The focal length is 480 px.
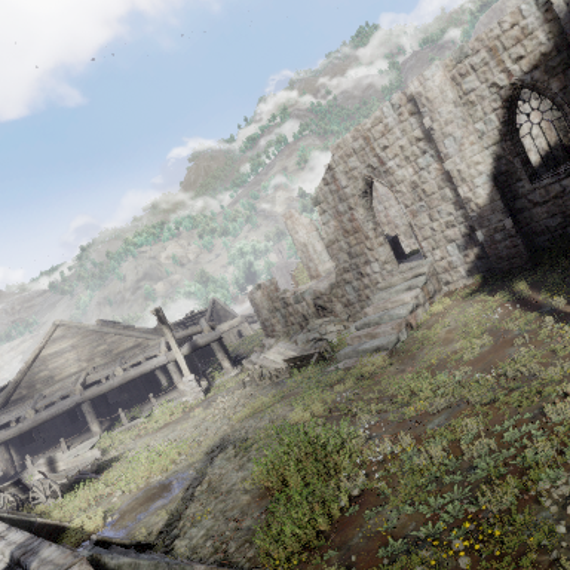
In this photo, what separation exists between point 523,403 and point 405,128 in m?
12.3

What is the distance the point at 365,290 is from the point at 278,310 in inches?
257

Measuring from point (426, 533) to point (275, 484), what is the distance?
144 inches

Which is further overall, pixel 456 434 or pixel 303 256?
pixel 303 256

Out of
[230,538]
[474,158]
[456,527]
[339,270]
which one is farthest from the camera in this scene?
[339,270]

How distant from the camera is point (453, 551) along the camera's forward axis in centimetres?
493

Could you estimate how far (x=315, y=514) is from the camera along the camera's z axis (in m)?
6.77

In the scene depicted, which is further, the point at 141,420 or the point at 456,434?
the point at 141,420

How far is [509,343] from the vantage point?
11149 millimetres

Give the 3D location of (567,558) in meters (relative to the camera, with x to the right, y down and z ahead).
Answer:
(2.51, 2.42, 4.06)

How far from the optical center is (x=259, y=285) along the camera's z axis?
25820mm

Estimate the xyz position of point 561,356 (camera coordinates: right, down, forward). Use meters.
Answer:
(5.53, 1.44, 8.91)

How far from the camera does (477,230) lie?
51.1 ft

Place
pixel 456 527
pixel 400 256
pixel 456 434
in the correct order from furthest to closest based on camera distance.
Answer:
pixel 400 256, pixel 456 434, pixel 456 527

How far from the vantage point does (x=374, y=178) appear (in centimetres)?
1835

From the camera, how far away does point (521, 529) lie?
15.2 ft

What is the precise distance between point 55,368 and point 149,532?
19.7 m

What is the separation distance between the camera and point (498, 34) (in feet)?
43.6

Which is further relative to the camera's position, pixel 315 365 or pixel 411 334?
pixel 315 365

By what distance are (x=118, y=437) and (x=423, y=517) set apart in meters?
20.4

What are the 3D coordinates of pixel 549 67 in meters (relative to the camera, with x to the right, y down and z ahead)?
(7.73, -6.35, 12.55)

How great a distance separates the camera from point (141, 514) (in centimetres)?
1128

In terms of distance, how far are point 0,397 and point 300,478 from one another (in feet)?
77.7
